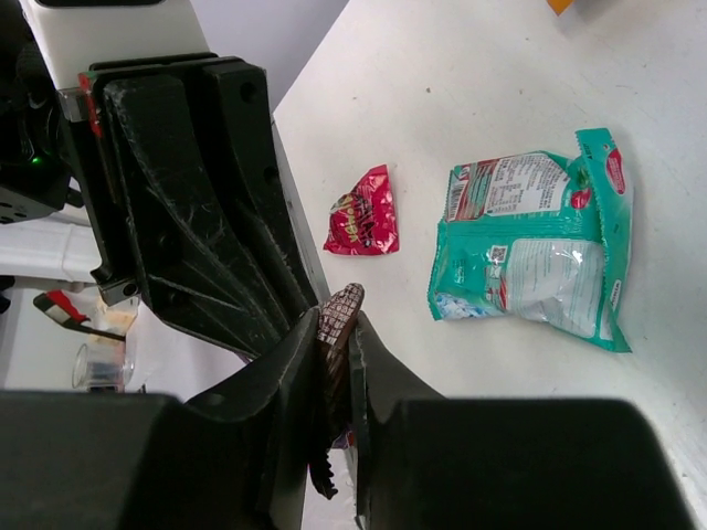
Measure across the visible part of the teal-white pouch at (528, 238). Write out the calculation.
Real size ≈ 14.5 cm
Edges: (436, 236), (631, 241)
Size in the image = √((631 − 436)² + (241 − 236)²) = 195 px
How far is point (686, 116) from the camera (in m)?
0.256
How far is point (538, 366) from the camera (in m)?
0.290
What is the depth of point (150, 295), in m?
0.181
